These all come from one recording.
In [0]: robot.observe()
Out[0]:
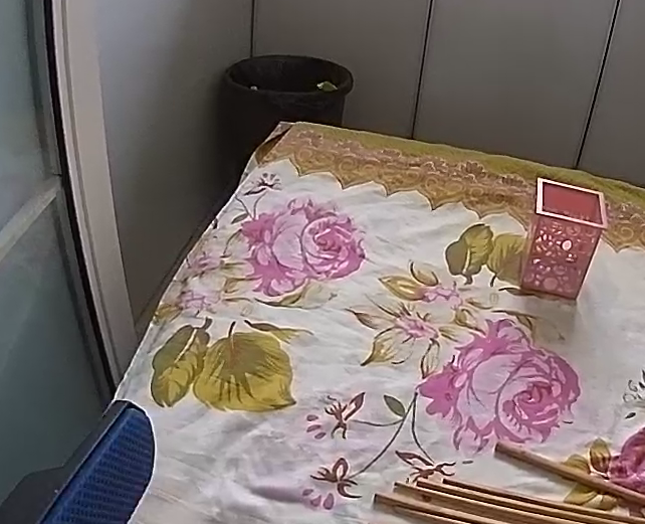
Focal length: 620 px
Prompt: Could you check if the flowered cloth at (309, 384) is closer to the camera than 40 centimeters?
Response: no

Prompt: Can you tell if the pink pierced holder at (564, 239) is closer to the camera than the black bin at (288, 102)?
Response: yes

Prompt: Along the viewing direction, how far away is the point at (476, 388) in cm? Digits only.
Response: 54.2

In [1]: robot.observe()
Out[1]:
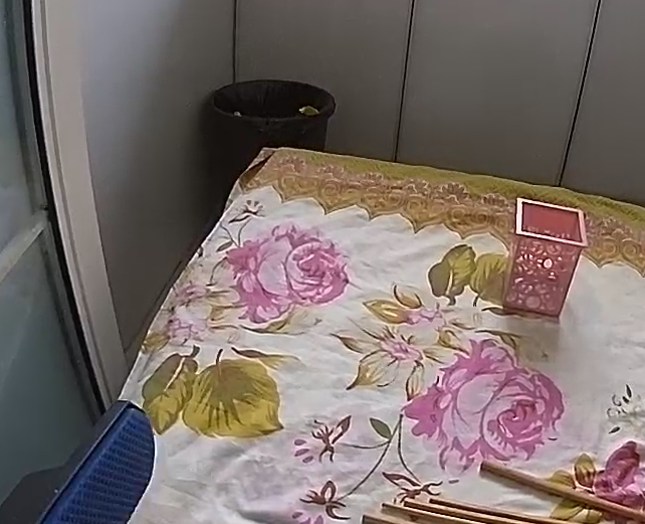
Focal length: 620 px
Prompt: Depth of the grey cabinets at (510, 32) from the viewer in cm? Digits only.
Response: 124.7

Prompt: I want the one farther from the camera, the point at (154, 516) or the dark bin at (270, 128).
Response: dark bin at (270, 128)

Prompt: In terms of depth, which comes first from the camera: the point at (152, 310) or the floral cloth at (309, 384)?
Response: floral cloth at (309, 384)

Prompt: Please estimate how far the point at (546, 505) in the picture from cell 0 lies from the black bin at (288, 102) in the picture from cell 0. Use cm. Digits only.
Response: 87.4

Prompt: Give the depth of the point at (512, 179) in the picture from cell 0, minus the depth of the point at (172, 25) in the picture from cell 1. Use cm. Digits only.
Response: -18.7

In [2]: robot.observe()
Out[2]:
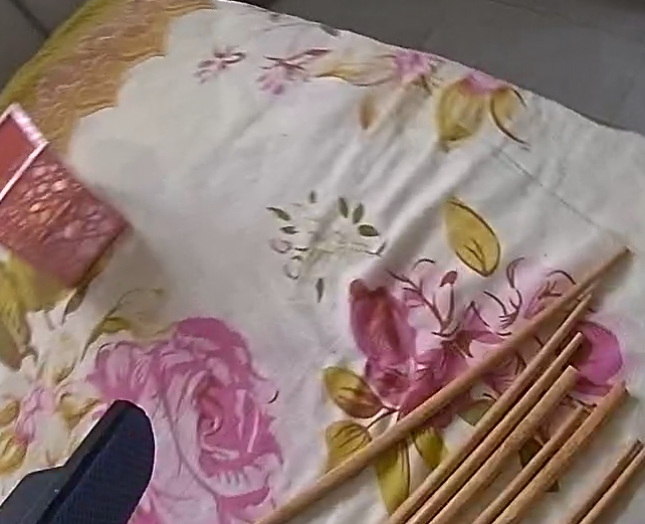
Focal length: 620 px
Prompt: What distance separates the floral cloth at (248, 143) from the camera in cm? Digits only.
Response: 42.7

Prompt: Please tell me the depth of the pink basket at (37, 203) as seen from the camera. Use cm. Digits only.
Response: 37.7

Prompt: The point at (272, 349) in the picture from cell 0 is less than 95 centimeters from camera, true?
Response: yes

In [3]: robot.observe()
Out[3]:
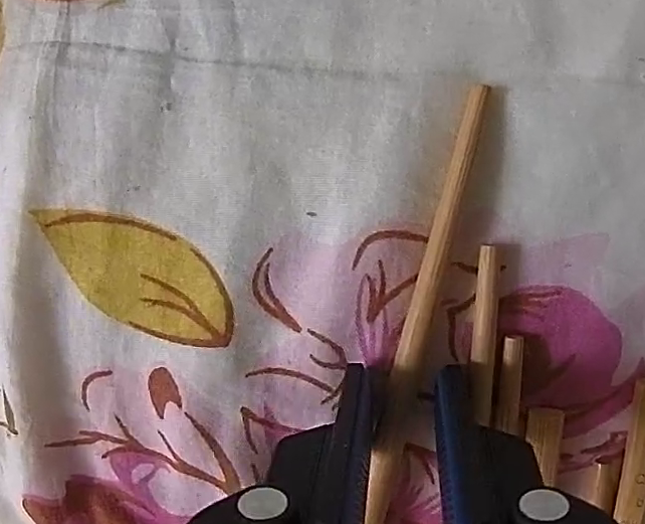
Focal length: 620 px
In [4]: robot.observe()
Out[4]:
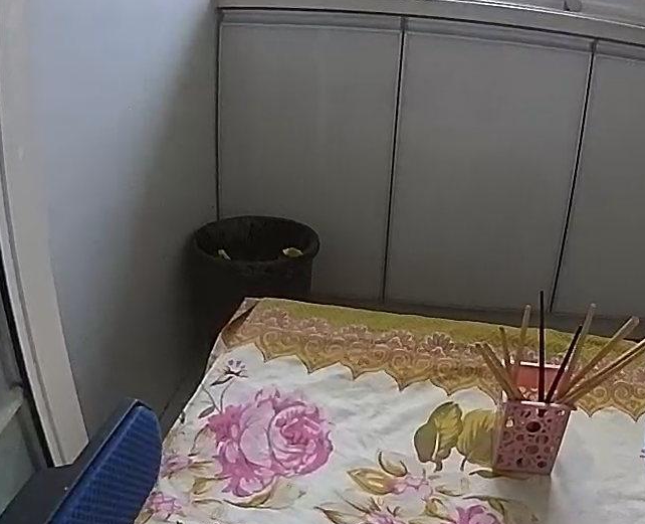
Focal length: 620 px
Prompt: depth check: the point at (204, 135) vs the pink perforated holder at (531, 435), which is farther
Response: point at (204, 135)

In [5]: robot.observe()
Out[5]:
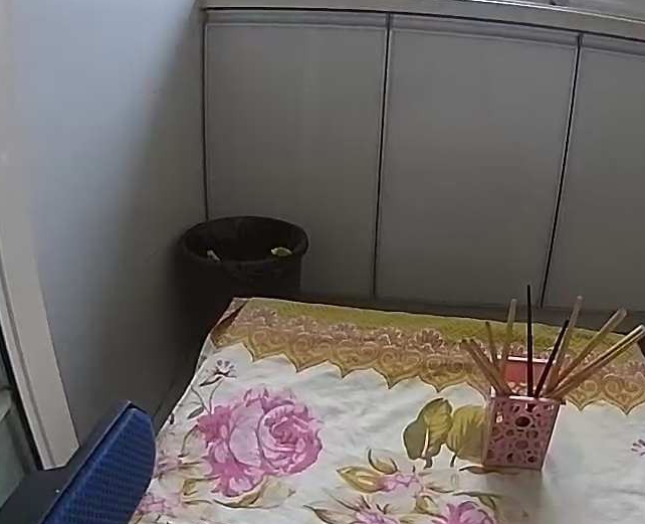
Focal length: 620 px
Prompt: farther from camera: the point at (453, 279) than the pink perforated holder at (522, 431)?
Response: yes

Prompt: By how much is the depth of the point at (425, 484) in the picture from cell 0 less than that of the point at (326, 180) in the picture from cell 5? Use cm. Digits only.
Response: 92.4

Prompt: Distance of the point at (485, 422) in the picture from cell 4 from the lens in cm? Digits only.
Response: 71.4

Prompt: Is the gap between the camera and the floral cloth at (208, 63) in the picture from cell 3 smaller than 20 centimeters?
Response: yes

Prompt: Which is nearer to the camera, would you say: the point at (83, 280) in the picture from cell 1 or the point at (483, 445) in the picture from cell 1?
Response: point at (483, 445) in the picture from cell 1

